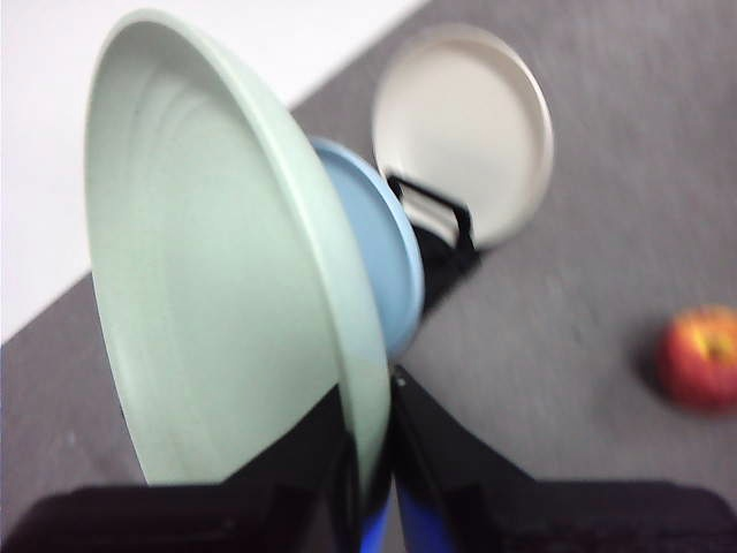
Q: Would the green plate @ [219, 265] be more than 0.3 meters from the camera in this shot? Reply YES or NO.
A: NO
Q: Let me know the depth of the point at [402, 202]. Tell me briefly.
A: Looks like 0.543 meters.
Q: how far the green plate @ [219, 265] from the point at [212, 137]
Tell me briefly.
A: Straight line: 0.042 meters.
Q: whether the point at [690, 119] is farther from the viewer than the point at [496, 118]
Reply YES or NO.
A: YES
Q: Could you check which is nearer to the camera, the point at [2, 407] or the point at [576, 351]? Tell me briefly.
A: The point at [576, 351] is the nearer one.
Q: Checking: how far is the point at [344, 294] from my camera right now? Tell me briefly.
A: That's 0.097 meters.
